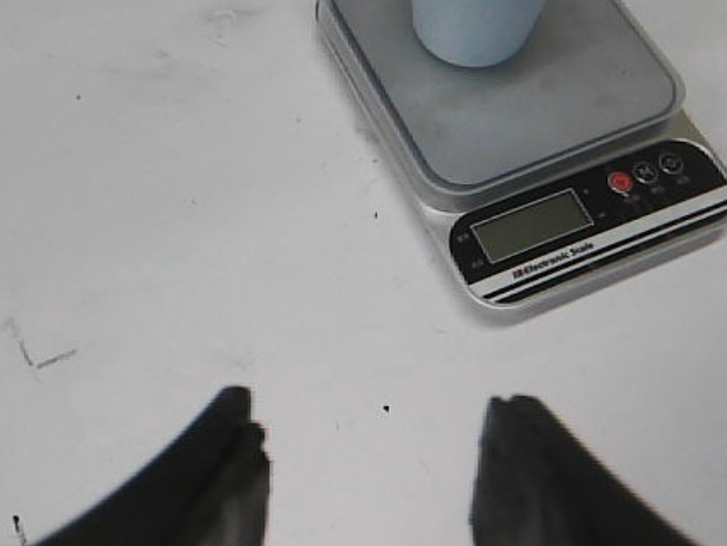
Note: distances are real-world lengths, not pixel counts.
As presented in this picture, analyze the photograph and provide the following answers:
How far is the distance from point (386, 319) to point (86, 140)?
175mm

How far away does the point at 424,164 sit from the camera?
0.373 m

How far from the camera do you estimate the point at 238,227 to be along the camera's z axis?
39.8cm

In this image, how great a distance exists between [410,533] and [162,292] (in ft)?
0.497

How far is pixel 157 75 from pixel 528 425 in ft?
1.228

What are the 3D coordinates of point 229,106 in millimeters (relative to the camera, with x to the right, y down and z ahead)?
(-69, -85, 430)

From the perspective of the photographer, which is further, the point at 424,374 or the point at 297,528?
the point at 424,374

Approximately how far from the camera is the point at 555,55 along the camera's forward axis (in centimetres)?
40.5

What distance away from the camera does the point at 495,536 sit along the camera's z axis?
0.372 ft

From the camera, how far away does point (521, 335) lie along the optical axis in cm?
37.8

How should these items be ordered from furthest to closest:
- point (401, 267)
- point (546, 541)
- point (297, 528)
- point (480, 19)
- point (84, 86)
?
point (84, 86), point (401, 267), point (480, 19), point (297, 528), point (546, 541)

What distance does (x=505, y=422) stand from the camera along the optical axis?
0.373 ft

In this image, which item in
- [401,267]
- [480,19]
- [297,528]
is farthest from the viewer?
[401,267]

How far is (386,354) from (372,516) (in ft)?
0.229

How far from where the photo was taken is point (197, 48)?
44.7cm

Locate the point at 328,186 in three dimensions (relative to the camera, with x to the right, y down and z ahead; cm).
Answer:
(-1.7, -4.2, 41.0)

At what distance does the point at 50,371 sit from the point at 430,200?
181 millimetres

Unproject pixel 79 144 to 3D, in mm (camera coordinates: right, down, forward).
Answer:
(-139, -63, 416)

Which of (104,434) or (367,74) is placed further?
(367,74)

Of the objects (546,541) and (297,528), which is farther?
(297,528)

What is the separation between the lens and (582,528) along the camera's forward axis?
0.281 ft

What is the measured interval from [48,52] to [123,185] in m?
0.094

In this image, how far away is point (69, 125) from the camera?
421mm
